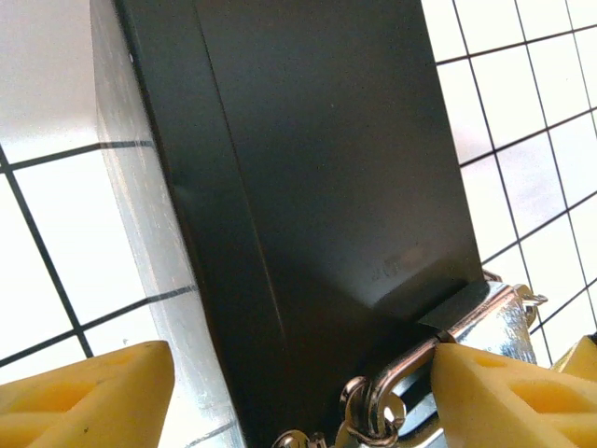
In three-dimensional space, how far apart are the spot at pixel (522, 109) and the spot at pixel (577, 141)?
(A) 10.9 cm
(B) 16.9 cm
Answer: (A)
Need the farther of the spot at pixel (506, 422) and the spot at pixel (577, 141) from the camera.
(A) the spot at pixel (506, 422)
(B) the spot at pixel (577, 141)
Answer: (B)
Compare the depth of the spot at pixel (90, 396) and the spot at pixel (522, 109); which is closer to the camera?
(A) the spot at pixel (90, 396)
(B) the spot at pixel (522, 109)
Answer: (A)
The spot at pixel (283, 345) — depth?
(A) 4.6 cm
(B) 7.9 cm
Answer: (B)
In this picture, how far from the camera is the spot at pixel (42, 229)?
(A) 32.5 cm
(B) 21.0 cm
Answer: (B)
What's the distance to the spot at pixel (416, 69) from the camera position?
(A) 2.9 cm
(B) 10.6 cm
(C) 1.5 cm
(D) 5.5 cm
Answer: (B)
